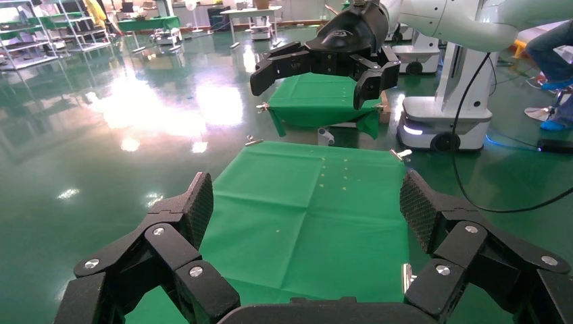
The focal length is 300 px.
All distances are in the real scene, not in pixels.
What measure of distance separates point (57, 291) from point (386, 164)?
1.549m

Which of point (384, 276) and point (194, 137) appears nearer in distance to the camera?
point (384, 276)

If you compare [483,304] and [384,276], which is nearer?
[384,276]

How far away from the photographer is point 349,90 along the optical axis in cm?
153.9

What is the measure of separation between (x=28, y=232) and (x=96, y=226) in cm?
36.7

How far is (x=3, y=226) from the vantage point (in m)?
1.688

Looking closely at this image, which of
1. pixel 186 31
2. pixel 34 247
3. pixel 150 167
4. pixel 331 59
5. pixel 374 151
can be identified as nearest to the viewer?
pixel 331 59

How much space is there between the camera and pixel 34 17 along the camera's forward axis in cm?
500.3

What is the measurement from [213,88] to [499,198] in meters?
3.046

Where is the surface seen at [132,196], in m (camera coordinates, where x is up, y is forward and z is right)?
(-0.199, 1.909, -1.008)

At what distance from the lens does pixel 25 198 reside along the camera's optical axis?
74.97 inches

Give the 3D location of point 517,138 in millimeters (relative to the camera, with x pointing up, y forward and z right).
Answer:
(202, 2186, 1731)

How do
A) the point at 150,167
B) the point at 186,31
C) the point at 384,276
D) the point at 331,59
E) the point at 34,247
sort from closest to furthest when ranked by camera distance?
the point at 331,59, the point at 384,276, the point at 34,247, the point at 150,167, the point at 186,31

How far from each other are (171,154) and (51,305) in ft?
4.119

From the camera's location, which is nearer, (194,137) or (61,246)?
(61,246)

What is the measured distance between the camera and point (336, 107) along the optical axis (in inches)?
53.73

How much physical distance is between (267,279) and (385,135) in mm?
1955

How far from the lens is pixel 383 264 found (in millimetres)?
657

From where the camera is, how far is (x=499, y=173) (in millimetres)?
1833

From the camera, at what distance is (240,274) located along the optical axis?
64.4 cm

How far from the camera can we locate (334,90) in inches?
60.10

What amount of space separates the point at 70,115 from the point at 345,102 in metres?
2.967

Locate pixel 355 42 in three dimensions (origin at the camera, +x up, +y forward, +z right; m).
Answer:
(0.141, 0.336, 0.078)
